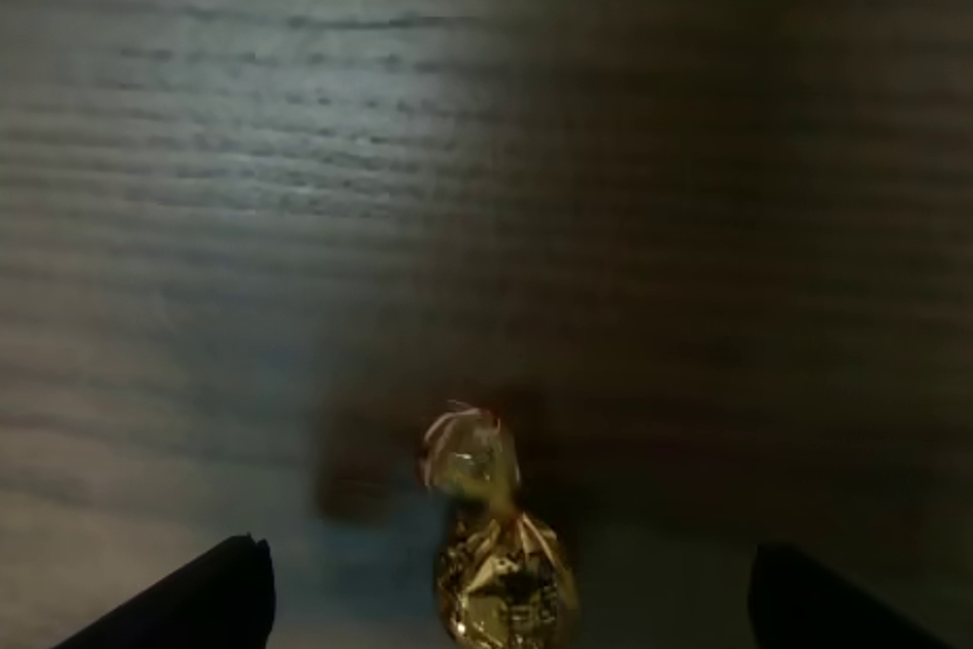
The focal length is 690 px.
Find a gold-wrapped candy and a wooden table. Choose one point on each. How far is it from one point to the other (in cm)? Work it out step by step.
Gold-wrapped candy: pixel (496, 564), depth ~ 10.3 cm
Wooden table: pixel (168, 199), depth ~ 9.9 cm
Offset across the image ~ 7.2 cm
Depth offset = 10.3 - 9.9 = 0.4 cm
Straight-line distance = sqrt(offset across the image**2 + depth offset**2) = sqrt(7.2**2 + 0.4**2) = 7.2 cm
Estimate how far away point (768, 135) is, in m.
0.094
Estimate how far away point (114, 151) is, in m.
0.097
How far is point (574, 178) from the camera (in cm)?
9.6
